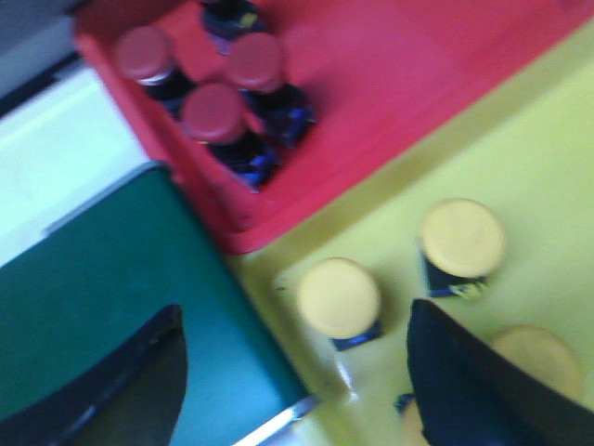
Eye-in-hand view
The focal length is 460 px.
Can I get the width of the yellow button at (x=337, y=292)?
3.8 centimetres

Tell me which of the red plastic tray at (x=386, y=69) and the yellow button at (x=337, y=292) sits nearer to the lens.
the yellow button

Work out how far the yellow plastic tray at (x=516, y=153) is from the red plastic tray at (x=386, y=69).
10.8 centimetres

